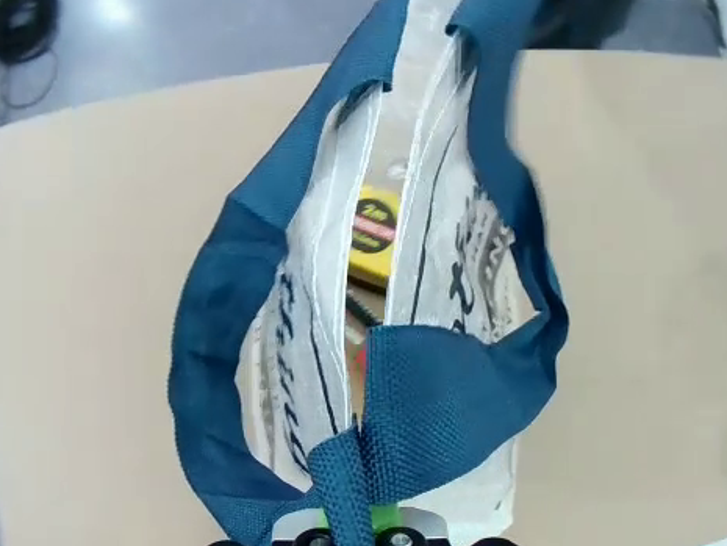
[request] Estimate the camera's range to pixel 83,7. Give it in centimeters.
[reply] approximately 166.7 centimeters
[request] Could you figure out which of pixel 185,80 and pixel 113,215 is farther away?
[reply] pixel 185,80
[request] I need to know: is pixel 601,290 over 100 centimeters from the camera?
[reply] no
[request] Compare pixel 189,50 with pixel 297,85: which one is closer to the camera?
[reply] pixel 297,85
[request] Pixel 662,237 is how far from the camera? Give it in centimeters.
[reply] approximately 56.5 centimeters
